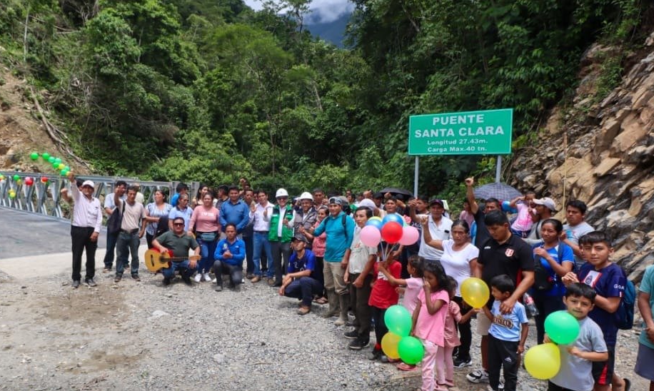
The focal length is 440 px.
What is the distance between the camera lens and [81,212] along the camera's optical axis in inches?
240

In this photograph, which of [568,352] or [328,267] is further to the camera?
[328,267]

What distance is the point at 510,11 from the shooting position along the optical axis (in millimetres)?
11271

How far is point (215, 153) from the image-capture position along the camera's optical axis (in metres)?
21.1

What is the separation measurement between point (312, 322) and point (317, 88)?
63.3 ft

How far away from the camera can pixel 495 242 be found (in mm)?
4038

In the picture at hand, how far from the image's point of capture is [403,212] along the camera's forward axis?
689cm

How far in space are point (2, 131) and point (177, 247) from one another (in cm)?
1493

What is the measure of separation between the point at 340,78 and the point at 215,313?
1897 cm

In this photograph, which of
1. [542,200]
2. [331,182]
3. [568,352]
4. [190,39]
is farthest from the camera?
[190,39]

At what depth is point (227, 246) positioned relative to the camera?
22.9ft

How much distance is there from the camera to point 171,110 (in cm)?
2230

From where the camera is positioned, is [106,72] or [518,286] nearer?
[518,286]

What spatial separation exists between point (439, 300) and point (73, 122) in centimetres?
2081

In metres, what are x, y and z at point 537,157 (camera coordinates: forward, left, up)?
(10.30, -4.61, 0.87)

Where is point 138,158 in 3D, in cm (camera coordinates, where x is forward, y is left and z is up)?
(2098, 951, 184)

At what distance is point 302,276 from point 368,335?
158cm

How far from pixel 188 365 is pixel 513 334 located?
2864 mm

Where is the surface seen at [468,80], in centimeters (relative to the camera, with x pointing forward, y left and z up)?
(1298, -399, 334)

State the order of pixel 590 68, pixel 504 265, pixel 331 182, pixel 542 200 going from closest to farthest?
pixel 504 265
pixel 542 200
pixel 590 68
pixel 331 182

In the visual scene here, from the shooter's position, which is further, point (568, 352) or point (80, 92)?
point (80, 92)

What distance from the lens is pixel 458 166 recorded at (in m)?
12.4

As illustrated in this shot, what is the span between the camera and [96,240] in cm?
621
